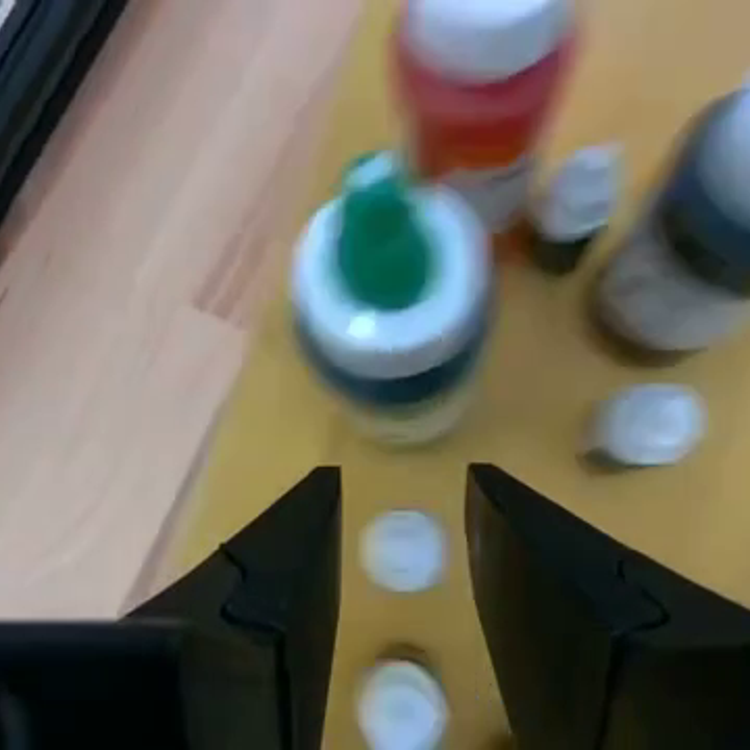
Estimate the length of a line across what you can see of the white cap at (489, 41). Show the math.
Physical size ≈ 2.5 cm
Edge pixels: (409, 41), (559, 41)
Size in the image = 559 − 409 = 150 px
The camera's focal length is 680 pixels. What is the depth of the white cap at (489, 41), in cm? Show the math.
Depth = focal length × physical size / size in the image = 680 × 2.5 / 150 = 11.3 cm
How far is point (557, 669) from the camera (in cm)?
7.0
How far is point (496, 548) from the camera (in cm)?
8.8
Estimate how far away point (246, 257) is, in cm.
20.1
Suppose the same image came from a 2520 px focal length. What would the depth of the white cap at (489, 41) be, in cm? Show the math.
Depth = focal length × physical size / size in the image = 2520 × 2.5 / 150 = 42.0 cm
